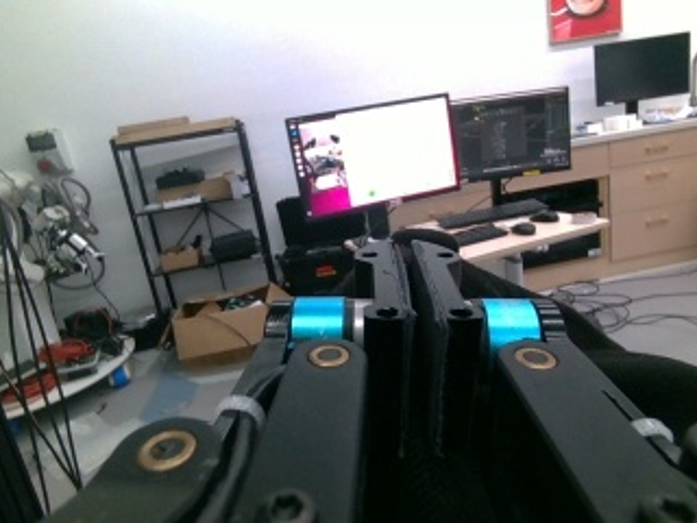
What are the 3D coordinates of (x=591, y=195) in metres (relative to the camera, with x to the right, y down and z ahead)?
(1.409, -0.385, 2.704)

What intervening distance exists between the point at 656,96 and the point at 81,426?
3.74m

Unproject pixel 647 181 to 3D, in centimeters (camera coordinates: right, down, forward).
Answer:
(174.9, -46.4, 270.9)

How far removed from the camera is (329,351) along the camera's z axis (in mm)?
73

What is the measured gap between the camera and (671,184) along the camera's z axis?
272.3 cm

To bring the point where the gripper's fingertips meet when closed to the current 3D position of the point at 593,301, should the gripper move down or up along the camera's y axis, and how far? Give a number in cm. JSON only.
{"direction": "down", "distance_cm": 21.0}

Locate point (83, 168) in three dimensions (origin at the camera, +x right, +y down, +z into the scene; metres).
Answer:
(-1.580, -0.553, 2.841)

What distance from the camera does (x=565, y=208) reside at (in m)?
2.70

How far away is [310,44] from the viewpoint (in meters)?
2.83

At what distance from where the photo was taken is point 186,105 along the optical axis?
283.6 centimetres

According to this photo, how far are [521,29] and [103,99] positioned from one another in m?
2.58

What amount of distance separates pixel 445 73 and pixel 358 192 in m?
1.64

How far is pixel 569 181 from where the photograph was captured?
8.767 ft

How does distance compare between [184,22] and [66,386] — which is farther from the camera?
[184,22]

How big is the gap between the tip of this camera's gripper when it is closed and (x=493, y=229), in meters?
1.68

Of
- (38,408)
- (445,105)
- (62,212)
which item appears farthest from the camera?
(62,212)

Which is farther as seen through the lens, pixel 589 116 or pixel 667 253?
pixel 589 116

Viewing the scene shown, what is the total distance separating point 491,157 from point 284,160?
1469mm

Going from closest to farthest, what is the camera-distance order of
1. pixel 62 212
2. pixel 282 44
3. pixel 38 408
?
1. pixel 38 408
2. pixel 62 212
3. pixel 282 44

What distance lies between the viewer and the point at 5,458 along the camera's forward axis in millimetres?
959

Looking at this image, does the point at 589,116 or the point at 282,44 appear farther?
the point at 589,116

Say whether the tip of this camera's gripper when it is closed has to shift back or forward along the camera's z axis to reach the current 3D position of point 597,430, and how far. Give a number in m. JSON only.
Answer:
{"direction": "back", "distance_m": 0.057}

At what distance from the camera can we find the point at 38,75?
272.1 cm

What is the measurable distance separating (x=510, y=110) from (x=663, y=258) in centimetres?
171.6

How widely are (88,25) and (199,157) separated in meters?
0.93

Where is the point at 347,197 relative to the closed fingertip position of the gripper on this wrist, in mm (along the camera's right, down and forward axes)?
(-15, -240, 1602)

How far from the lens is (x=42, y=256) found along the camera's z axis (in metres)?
2.43
